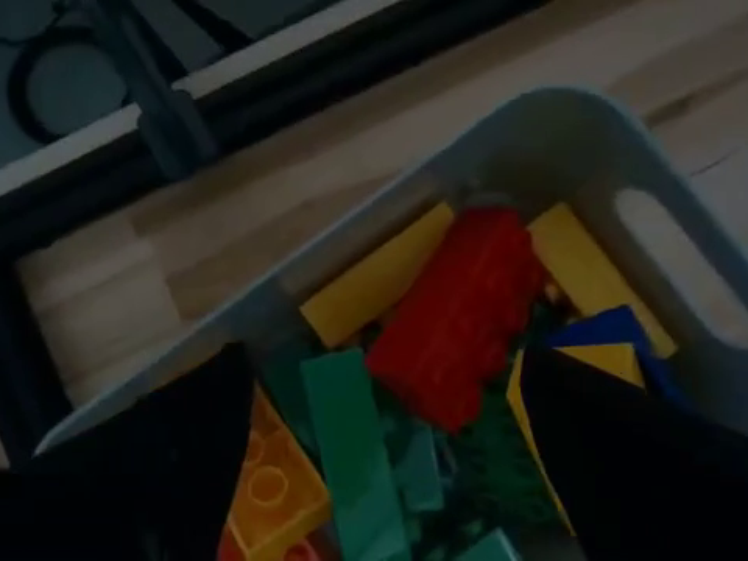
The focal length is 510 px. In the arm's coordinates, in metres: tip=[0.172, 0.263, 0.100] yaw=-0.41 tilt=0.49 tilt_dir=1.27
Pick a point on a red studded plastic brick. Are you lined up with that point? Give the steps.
Red studded plastic brick: at (441, 345)
Where the gripper would land: (393, 369)
Error right in the picture ≈ 0.013 m
Error up in the picture ≈ 0.007 m
Picture right, in the arm's axes = (cos(yaw), sin(yaw)) = (cos(-0.41), sin(-0.41)) = (0.917, -0.399)
Picture up, in the arm's axes = (-sin(yaw), cos(yaw)) = (0.399, 0.917)
Move = error right × picture right + error up × picture up = 0.013 × (0.917, -0.399) + 0.007 × (0.399, 0.917) = (0.015, 0.001) m
Goal = tip + move = (0.172, 0.263) + (0.015, 0.001) = (0.187, 0.264) m
Length of the move = √(0.015² + 0.001²) = 0.015 m
Lined up (within 0.02 m)? 0.015 < 0.02, so yes
